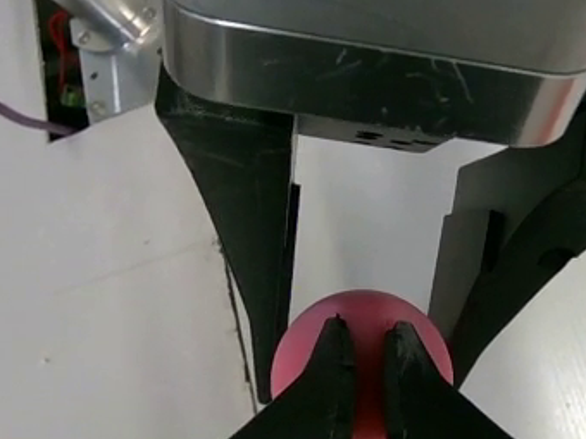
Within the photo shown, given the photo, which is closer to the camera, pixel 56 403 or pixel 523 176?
pixel 523 176

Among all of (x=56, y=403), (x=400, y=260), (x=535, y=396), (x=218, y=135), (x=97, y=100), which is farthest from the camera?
(x=97, y=100)

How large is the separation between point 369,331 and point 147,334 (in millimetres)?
379

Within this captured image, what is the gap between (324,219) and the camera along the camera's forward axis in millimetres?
480

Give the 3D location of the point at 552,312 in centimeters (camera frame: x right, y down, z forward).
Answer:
(16.4, 5.9, 41.0)

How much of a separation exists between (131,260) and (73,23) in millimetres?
208

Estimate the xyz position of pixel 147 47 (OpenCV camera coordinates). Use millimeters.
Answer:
(-113, -135, 556)

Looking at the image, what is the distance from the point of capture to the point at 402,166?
0.470 metres

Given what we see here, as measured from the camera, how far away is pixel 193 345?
0.489 m

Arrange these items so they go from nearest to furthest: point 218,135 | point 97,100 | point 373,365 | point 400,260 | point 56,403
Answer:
point 218,135, point 373,365, point 400,260, point 56,403, point 97,100

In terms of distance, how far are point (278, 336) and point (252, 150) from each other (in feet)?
0.209

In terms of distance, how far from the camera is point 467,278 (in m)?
0.161

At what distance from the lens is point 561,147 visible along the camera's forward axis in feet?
0.395

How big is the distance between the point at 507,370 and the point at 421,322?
0.288 m

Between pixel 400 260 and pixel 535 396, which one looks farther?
pixel 400 260

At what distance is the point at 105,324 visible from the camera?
1.698 ft

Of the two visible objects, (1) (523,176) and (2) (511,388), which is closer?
(1) (523,176)

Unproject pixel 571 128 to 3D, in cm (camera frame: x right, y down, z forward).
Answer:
(5.0, -1.7, 11.7)

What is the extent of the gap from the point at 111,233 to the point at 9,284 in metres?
0.094

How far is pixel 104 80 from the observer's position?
56.6cm

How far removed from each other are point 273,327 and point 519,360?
28.9 cm

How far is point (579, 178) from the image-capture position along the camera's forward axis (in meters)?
0.112

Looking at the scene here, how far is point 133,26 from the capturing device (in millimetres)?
555
